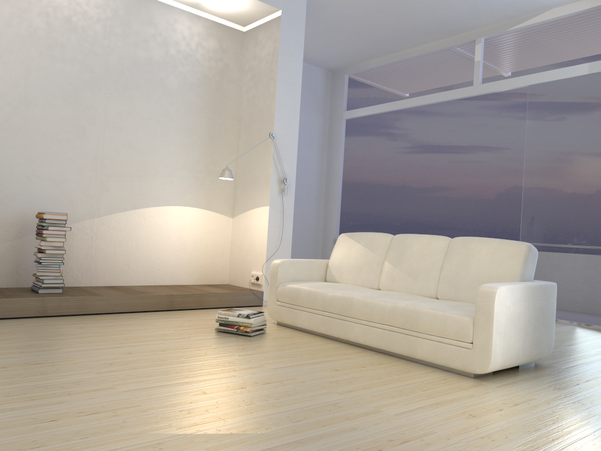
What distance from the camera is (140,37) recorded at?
5.40 meters

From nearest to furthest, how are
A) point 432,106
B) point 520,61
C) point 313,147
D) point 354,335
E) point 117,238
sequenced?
1. point 354,335
2. point 117,238
3. point 520,61
4. point 313,147
5. point 432,106

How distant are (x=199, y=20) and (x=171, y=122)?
1.22m

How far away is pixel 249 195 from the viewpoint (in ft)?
19.5

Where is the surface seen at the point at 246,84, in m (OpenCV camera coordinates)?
(-0.64, -1.66, 6.13)

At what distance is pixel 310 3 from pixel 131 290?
394cm

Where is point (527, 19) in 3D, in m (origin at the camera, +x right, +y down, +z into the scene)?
(2.72, -2.46, 6.23)

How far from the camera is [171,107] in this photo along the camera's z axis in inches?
222

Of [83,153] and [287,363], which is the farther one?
[83,153]

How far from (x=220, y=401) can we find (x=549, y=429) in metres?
1.47

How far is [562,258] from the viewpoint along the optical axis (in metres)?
5.80

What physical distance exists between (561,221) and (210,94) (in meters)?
4.21

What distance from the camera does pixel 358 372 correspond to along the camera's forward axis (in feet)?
10.1

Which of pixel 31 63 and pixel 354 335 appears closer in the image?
pixel 354 335

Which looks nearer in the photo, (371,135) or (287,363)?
(287,363)

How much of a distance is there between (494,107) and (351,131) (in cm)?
315

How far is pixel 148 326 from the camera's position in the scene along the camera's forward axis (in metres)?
4.11

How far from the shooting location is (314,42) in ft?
24.6

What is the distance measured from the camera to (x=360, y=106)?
11.9 metres

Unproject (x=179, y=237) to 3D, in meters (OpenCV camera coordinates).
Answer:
(-1.34, 0.13, 5.74)

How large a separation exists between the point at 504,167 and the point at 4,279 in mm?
9906

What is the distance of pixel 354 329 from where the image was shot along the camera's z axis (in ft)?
12.5

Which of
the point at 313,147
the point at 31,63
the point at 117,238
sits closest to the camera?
the point at 31,63
